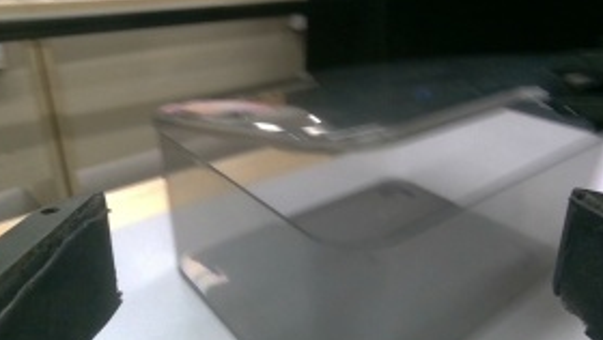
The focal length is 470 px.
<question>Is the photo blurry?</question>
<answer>Yes, the photo is blurry.</answer>
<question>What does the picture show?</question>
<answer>A blurry view of a clear, grey-tinted open container on a white surface, with dark gripper fingers at both sides.</answer>
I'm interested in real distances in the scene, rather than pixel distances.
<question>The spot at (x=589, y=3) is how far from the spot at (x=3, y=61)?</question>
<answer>about 148.4 cm</answer>
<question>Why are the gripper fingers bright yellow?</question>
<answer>They're dark, not yellow.</answer>
